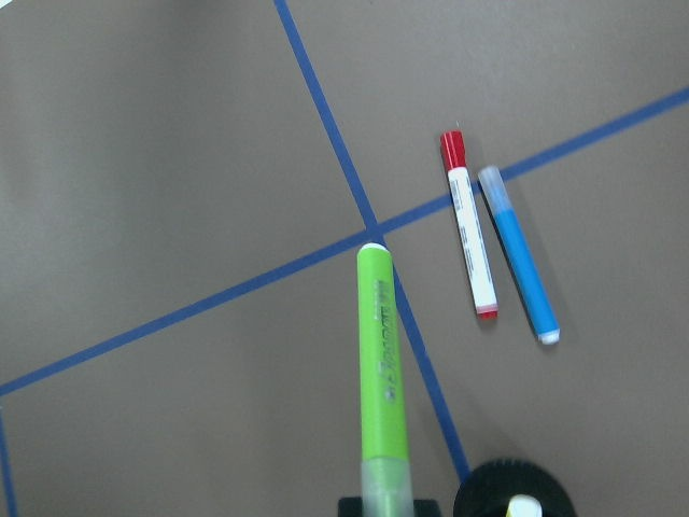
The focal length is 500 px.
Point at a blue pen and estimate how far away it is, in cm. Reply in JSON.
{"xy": [539, 309], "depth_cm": 35.2}
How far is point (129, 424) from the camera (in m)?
0.436
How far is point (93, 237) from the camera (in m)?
0.472
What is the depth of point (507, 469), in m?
0.344
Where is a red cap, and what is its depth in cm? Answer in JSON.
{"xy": [450, 140], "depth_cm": 38.4}
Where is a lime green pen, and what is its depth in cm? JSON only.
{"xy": [385, 478], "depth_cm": 15.2}
